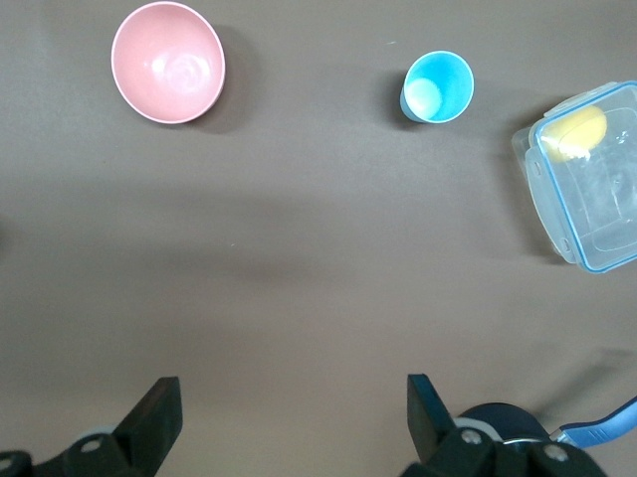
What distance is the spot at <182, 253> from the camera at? 0.545 m
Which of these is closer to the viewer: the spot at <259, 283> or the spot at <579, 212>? the spot at <579, 212>
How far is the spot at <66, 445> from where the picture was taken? 0.612 m
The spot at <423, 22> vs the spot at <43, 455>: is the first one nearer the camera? yes
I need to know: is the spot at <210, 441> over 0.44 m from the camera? yes
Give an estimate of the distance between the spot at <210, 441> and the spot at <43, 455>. 0.274 m
